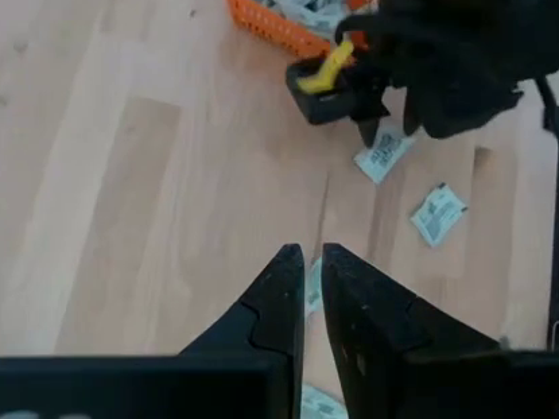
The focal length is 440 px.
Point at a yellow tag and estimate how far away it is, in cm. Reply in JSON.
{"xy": [317, 82], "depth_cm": 31.2}
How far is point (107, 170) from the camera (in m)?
0.368
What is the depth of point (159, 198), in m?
0.371
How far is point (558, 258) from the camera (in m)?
0.421
